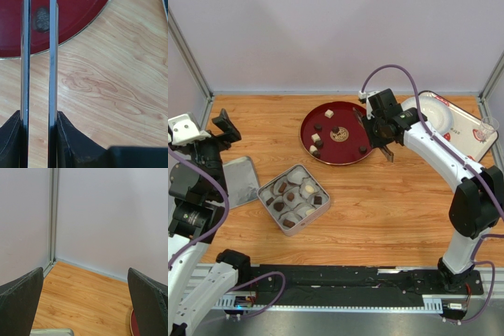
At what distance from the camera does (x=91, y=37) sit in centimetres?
29.6

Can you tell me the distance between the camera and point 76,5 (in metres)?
0.279

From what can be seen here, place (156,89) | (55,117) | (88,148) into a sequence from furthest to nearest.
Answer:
(156,89) > (55,117) > (88,148)

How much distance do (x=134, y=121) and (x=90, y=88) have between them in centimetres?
8.7

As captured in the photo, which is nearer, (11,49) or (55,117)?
(55,117)

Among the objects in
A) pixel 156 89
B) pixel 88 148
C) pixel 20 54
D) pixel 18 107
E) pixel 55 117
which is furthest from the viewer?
pixel 156 89

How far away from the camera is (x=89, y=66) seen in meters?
0.303

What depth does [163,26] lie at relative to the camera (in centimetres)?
31.6

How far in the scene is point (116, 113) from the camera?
32.7 centimetres

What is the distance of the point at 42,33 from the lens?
272 mm

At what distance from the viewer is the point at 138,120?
1.109 ft

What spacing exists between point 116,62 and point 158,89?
0.078 metres

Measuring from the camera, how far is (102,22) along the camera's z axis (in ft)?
0.969

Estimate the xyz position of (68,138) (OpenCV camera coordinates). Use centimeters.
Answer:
(-0.7, 2.4, 9.1)

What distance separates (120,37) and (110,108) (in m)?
0.102

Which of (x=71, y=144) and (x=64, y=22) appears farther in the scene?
(x=64, y=22)

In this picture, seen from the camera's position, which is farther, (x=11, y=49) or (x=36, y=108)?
(x=36, y=108)

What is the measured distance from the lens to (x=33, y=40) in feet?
0.898

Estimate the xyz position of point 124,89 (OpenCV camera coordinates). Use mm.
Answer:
(56, 8, 322)

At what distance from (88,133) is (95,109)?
40mm

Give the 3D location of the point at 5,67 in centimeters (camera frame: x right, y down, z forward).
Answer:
(-10.8, -2.3, 27.6)

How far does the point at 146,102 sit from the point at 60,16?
0.584ft

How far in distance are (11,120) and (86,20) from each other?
0.626ft
